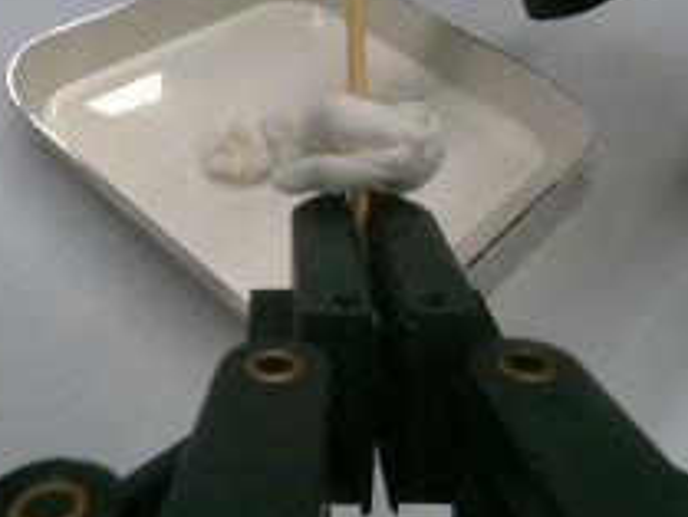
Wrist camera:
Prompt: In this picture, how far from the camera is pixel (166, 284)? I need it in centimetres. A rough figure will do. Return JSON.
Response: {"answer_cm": 19}

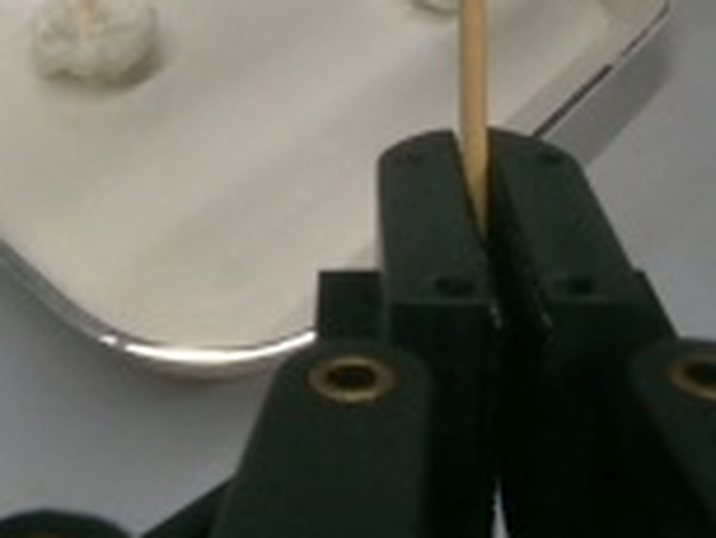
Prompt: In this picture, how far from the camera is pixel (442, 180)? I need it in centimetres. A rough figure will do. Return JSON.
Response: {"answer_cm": 10}

